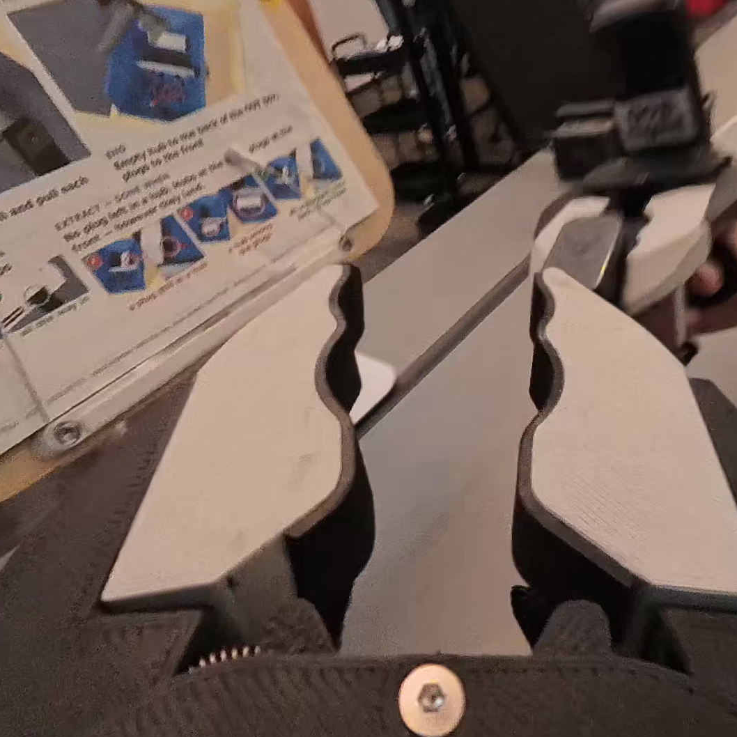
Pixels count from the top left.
the surface at (x=502, y=332) distance from viewpoint: 0.478 m.
range offset the surface at (x=485, y=533) behind the surface at (x=697, y=592): 0.276 m.
lens-to-surface at (x=673, y=582) distance: 0.061 m.
